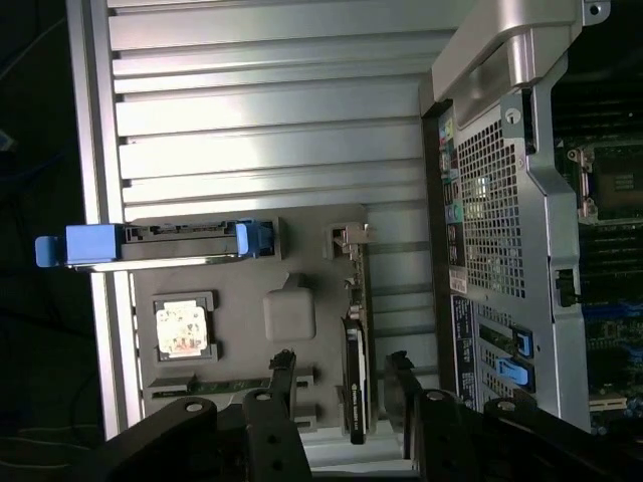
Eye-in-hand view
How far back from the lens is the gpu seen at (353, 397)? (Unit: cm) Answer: 29.5
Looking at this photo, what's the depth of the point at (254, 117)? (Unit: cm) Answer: 36.7
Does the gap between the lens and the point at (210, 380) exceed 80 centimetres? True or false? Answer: false
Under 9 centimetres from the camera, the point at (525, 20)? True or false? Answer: false
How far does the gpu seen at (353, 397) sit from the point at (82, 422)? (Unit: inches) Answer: 52.1
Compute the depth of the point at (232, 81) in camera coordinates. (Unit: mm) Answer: 367
